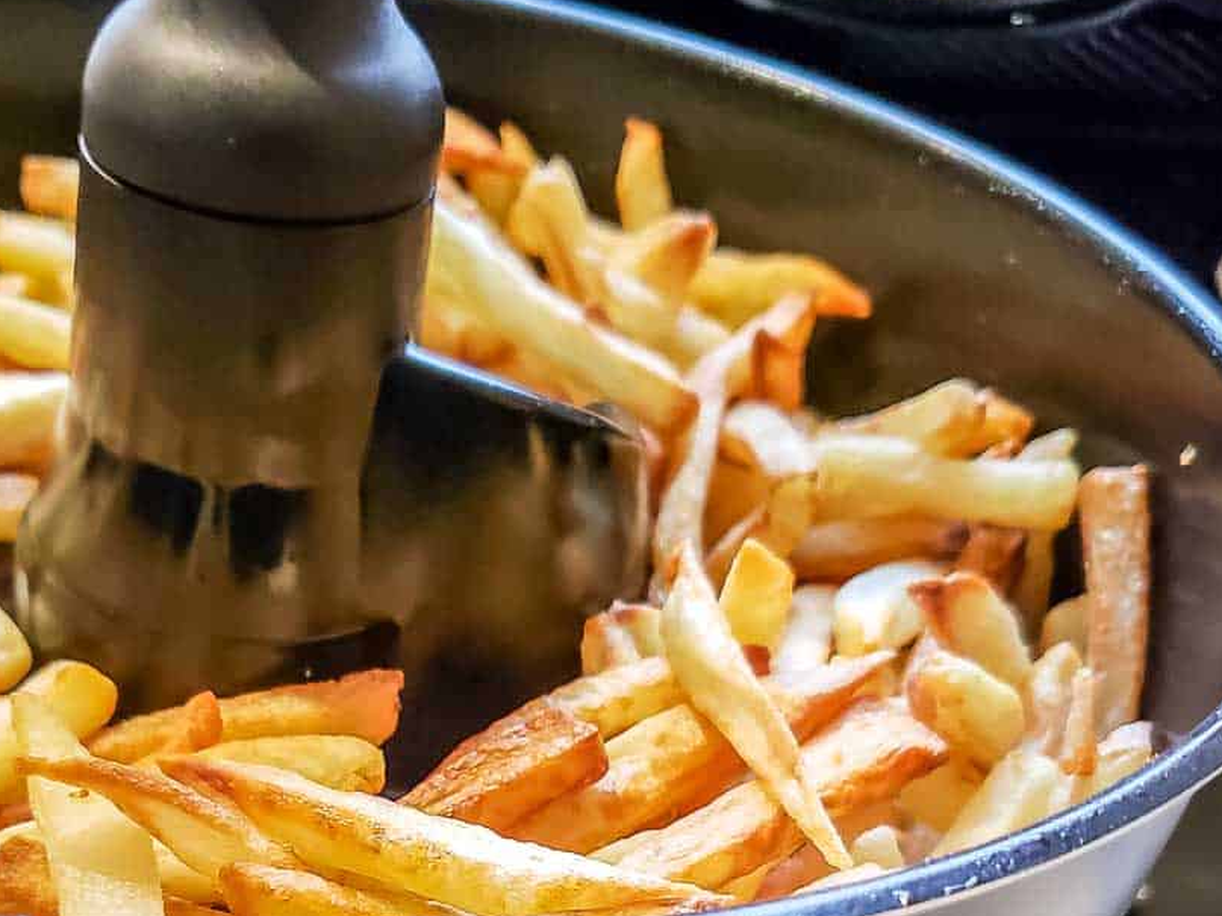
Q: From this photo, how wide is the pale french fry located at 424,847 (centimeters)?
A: My estimate is 1.0 centimeters.
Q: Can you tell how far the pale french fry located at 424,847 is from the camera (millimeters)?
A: Around 381 millimeters.
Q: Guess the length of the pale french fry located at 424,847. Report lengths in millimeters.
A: About 70 millimeters, I think.
